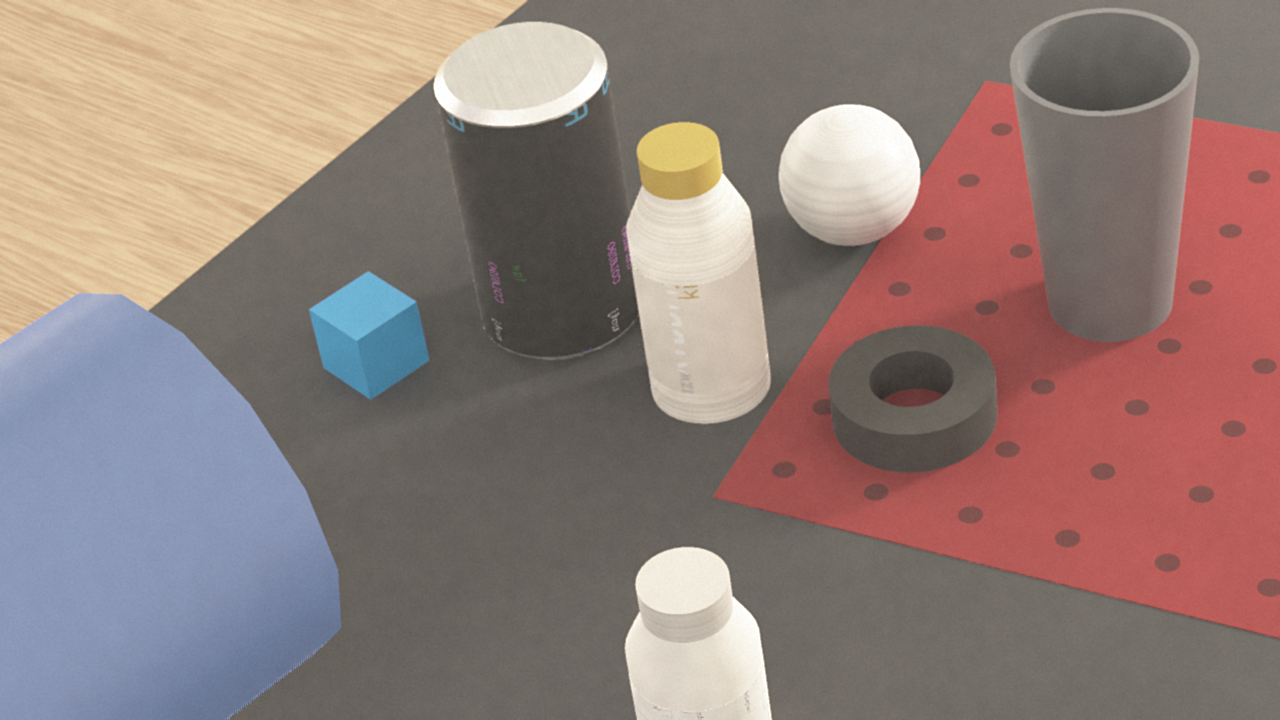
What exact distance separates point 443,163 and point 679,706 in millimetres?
404

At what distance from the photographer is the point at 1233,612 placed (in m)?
1.030

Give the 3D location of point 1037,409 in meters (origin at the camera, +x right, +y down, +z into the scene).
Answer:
(0.150, 0.019, 1.122)

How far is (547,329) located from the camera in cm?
116.4

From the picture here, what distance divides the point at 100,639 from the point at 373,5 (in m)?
2.287

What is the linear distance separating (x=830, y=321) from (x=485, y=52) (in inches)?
6.86

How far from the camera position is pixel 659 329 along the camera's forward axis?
1.116 m

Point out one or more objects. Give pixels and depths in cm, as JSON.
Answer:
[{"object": "ball", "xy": [849, 175], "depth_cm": 117.2}, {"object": "can", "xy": [540, 188], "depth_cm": 112.0}]

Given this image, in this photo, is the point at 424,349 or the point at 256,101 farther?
the point at 256,101

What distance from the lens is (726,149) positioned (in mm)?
1273

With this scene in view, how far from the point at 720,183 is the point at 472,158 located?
98mm

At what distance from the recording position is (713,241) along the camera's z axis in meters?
1.088

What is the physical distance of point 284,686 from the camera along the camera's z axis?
1060 millimetres

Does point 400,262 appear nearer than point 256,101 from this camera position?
Yes

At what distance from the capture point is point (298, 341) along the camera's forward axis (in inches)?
47.57

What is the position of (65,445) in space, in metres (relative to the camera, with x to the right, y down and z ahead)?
(-0.110, 0.016, 0.567)

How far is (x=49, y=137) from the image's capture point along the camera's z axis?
2705 mm

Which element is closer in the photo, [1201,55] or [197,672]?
[197,672]
